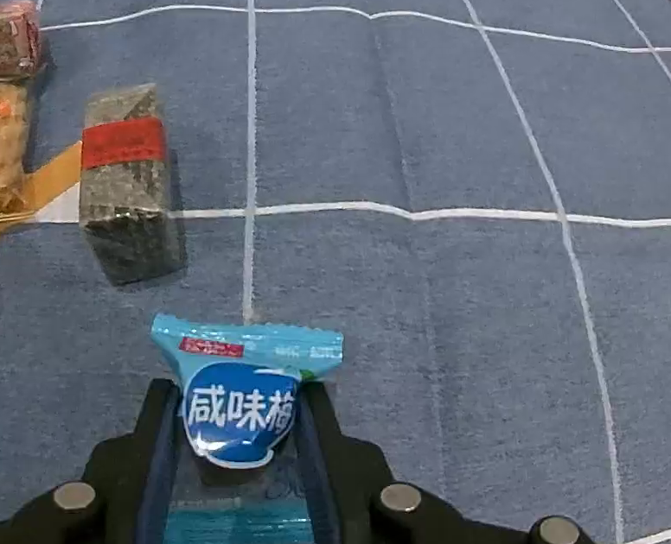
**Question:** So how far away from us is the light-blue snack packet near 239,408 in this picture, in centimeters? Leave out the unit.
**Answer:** 10

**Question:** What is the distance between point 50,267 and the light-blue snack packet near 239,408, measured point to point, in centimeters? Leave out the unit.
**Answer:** 11

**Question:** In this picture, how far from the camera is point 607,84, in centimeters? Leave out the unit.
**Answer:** 25

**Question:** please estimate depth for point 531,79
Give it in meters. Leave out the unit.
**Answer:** 0.24

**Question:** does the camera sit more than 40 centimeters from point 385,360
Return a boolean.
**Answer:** false

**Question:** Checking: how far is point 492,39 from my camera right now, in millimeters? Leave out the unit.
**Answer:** 257

